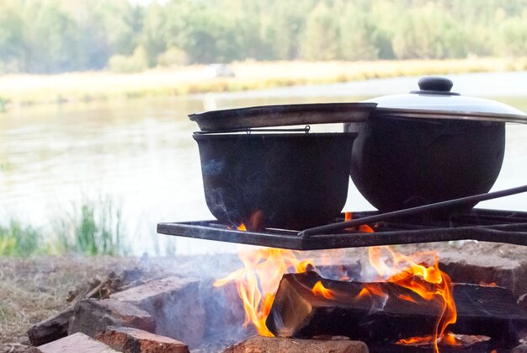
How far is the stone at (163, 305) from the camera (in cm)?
243.9
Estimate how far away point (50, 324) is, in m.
2.394
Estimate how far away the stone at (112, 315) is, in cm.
226.3
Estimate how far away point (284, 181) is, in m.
2.079
